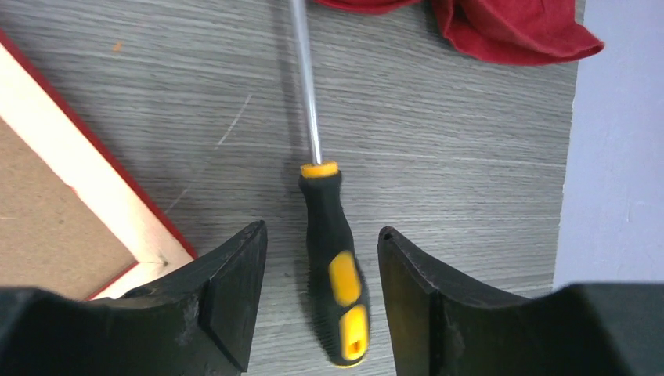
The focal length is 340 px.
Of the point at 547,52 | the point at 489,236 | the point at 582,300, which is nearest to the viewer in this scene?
the point at 582,300

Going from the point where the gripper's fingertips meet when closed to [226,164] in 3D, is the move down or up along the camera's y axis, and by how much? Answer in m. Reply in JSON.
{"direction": "up", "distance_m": 0.031}

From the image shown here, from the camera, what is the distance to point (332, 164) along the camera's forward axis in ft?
0.543

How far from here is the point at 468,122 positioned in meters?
0.208

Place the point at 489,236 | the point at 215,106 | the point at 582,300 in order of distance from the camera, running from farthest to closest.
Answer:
the point at 489,236
the point at 215,106
the point at 582,300

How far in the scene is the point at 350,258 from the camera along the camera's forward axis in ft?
0.509

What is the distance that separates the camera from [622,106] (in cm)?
23.4

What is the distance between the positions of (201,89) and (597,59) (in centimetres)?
27.4

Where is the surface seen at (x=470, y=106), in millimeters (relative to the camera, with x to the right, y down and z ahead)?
(88, -53, 208)

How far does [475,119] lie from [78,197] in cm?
20.8

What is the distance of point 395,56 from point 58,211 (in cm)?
17.1

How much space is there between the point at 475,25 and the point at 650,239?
0.182m

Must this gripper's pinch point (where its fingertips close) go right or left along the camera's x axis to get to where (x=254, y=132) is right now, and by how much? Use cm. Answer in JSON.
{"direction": "left", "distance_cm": 3.2}

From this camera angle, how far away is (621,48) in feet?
0.772

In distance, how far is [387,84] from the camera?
0.185 m

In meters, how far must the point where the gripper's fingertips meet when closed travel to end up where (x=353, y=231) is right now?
0.040

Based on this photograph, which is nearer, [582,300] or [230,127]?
[582,300]

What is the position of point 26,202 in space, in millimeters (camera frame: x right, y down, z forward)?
(-110, 4, 122)

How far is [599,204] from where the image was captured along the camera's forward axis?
0.244 metres

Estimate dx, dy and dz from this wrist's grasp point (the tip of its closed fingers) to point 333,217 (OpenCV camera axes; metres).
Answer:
(0.006, -0.006, 0.011)

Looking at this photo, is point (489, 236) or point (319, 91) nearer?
point (319, 91)

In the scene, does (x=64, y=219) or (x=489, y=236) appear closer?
(x=64, y=219)

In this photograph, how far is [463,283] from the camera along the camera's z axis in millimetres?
84

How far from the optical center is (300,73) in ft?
0.542

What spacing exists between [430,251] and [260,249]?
0.112 meters

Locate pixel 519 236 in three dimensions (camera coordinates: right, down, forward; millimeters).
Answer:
(133, 31, 234)

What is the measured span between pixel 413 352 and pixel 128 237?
0.361ft
